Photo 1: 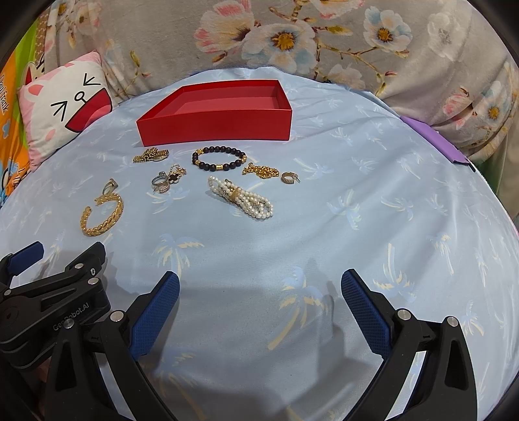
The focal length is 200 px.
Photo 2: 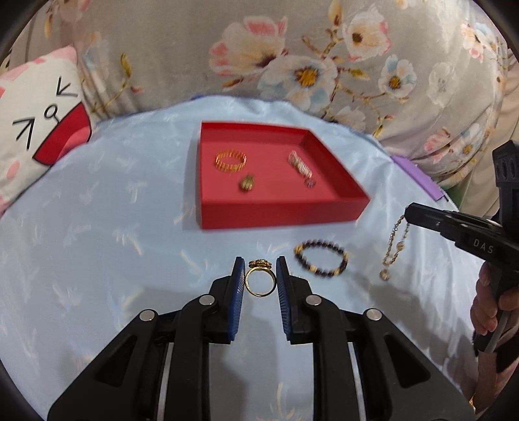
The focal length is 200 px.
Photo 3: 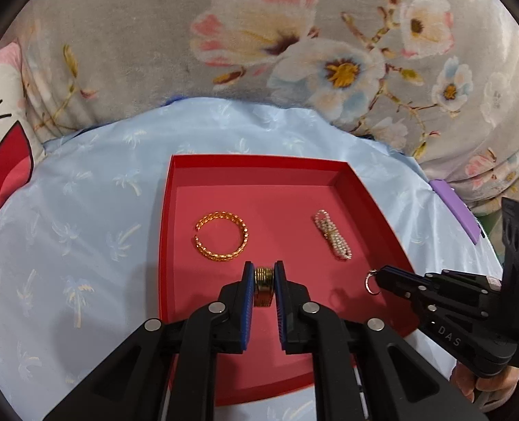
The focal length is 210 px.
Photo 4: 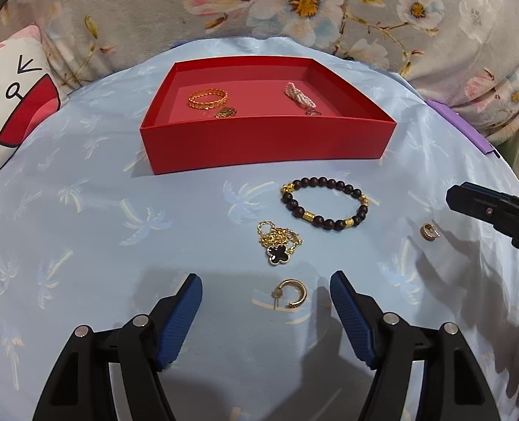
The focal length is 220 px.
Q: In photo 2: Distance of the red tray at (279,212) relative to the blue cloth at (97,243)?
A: ~230 mm
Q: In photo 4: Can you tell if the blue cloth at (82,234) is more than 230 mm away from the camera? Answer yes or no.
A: No
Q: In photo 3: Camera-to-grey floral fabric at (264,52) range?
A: ~261 mm
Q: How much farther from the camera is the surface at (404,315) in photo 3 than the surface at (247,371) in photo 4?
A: 85 mm
